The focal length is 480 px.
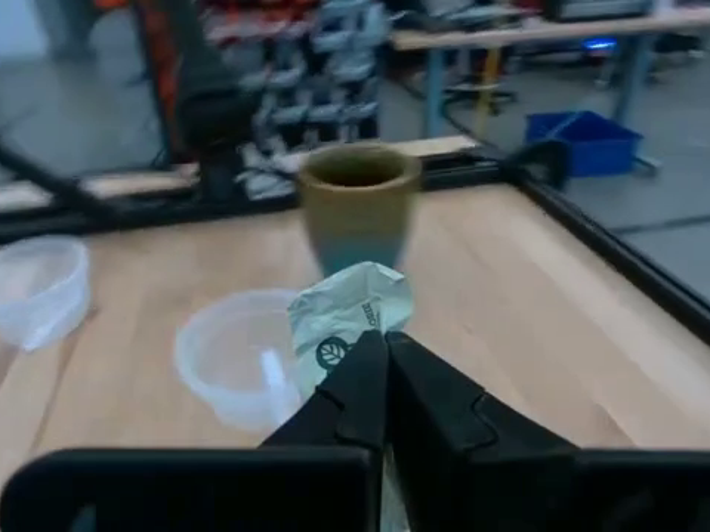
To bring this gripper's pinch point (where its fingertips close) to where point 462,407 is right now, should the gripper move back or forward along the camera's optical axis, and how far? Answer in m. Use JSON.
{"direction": "back", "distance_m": 0.040}

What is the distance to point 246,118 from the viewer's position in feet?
1.72

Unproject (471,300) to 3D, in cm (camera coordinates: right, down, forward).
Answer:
(10.1, 3.1, 42.4)

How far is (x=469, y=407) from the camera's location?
7.0 centimetres

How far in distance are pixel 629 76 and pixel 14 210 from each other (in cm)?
301.4

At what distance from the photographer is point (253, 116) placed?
53.2cm

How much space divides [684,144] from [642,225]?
1186 millimetres

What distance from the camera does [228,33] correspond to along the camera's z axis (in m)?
1.96

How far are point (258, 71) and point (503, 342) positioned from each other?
1981 mm

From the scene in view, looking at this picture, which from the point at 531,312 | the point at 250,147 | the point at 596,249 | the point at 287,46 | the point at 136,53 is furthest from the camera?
the point at 136,53

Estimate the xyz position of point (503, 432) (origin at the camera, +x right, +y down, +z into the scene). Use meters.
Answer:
(0.019, 0.022, 0.062)

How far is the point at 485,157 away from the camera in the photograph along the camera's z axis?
63.8 centimetres

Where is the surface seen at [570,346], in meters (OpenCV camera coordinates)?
(0.166, 0.062, 0.375)

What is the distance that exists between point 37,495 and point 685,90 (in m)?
4.82

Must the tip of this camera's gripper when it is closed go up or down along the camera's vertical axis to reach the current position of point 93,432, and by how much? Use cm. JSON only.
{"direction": "down", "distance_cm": 9.4}

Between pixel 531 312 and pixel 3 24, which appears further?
pixel 3 24

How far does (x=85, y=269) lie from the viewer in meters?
0.39

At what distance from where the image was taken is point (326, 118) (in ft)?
6.95

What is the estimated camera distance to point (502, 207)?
569 mm

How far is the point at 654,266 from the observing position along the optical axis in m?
0.43

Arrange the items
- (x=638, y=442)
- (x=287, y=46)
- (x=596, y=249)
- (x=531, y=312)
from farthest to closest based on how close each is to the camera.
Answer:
(x=287, y=46) → (x=596, y=249) → (x=531, y=312) → (x=638, y=442)

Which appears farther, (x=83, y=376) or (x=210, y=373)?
(x=83, y=376)

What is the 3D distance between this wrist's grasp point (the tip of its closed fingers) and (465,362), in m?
0.27

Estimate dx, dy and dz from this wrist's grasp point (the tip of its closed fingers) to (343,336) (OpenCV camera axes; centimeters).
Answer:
(-0.9, -0.2, 0.8)

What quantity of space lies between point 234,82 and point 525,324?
383 mm

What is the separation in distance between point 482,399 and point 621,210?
249.8cm

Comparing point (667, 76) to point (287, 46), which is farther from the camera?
point (667, 76)
